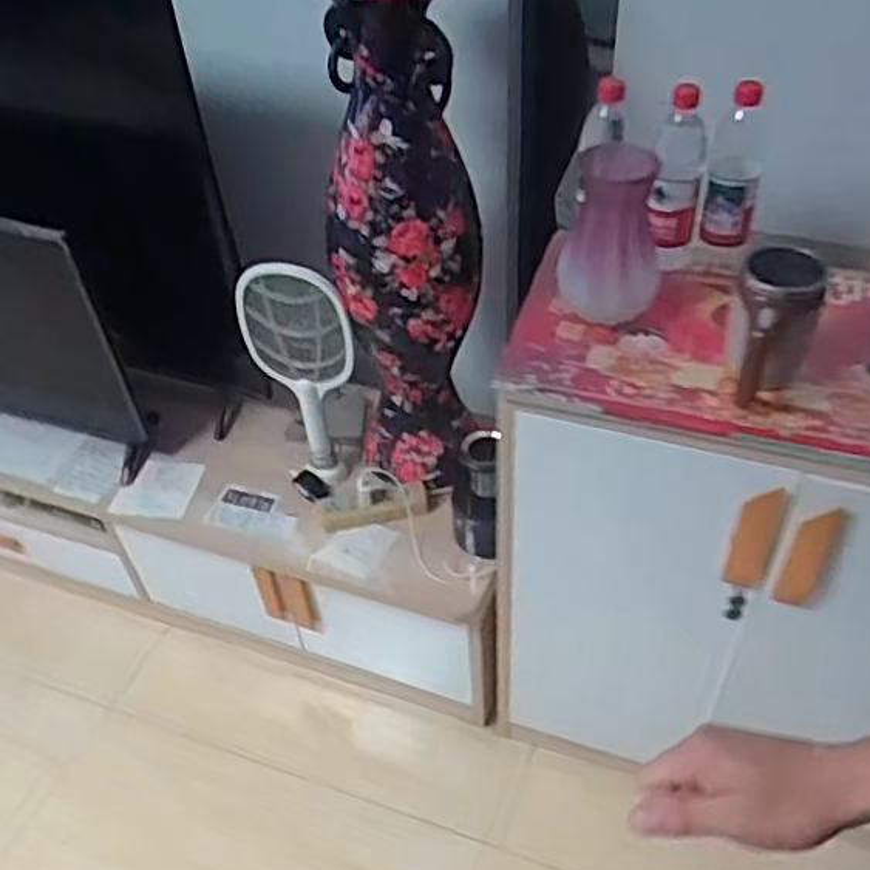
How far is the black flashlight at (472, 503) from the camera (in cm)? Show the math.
Opposite edges: (477, 430), (473, 558)
Actual span ≈ 20.0 cm
Span in the image = √((477 − 473)² + (558 − 430)²) = 128 px
Focal length ≈ 860 px
Distance from the camera = focal length × actual span / span in the image = 860 × 20.0 / 128 = 134.4 cm
